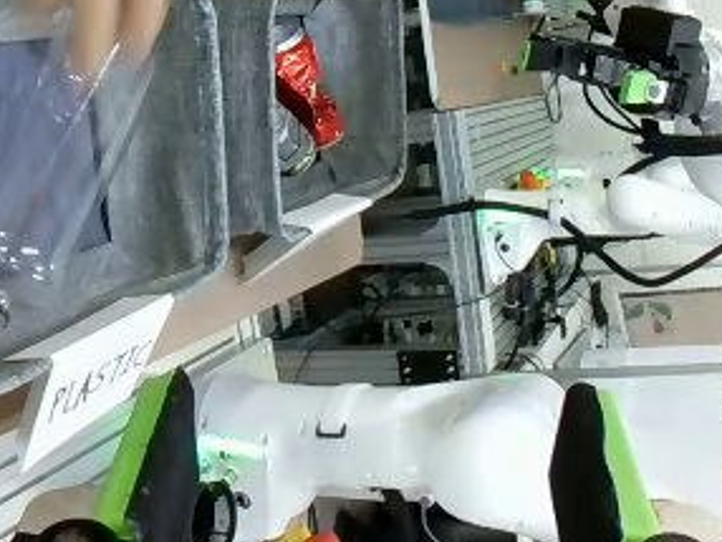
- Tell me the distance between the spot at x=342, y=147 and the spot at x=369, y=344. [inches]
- Looks like 46.4in.
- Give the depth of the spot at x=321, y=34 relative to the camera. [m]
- 0.968m, roughly.
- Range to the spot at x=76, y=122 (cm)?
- 65.2cm.
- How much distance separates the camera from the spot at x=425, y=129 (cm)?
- It's 187.7cm away.
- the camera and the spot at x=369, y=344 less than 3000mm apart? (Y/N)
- Y.
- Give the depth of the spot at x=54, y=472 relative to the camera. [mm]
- Looks like 812mm.
